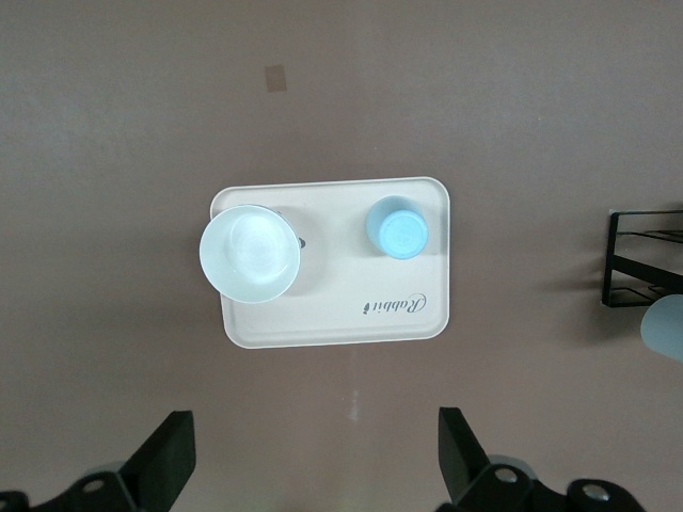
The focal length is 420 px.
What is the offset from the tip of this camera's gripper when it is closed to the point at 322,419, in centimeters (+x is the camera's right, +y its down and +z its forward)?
(-2.2, 17.0, 43.8)

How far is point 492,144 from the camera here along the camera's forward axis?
52.1 cm

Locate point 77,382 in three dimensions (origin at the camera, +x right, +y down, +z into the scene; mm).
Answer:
(-381, 173, 583)

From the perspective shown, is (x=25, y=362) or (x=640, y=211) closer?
(x=640, y=211)

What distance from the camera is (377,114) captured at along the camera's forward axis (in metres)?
0.511

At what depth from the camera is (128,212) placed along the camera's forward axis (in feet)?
1.746

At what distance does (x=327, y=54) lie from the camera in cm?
49.5

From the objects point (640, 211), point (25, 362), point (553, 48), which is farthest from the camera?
point (25, 362)

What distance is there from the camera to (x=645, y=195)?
0.539m

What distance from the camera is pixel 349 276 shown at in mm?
554

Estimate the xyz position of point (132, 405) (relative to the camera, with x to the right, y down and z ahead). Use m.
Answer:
(-0.306, 0.210, 0.593)

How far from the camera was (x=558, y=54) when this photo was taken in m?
0.499

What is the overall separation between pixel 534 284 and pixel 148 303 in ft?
1.725

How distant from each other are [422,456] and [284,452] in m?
0.206

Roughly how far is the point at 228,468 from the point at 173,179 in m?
0.429

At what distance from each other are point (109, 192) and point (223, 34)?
9.58 inches

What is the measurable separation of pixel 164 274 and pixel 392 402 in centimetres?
36.4

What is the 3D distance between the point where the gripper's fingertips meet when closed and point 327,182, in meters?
0.396

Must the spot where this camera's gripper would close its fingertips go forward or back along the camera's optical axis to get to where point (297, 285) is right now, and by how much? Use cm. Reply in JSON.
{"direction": "forward", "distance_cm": 39.1}

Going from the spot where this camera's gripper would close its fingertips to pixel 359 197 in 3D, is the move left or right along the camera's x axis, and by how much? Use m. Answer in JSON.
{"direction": "right", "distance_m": 0.029}

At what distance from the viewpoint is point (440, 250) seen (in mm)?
549

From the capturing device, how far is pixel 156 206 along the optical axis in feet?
1.743

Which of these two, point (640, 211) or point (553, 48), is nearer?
point (553, 48)

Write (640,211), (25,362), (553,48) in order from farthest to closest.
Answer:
(25,362) → (640,211) → (553,48)

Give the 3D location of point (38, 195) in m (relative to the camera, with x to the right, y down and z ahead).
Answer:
(-0.392, -0.083, 0.525)

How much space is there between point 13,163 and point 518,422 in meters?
0.771
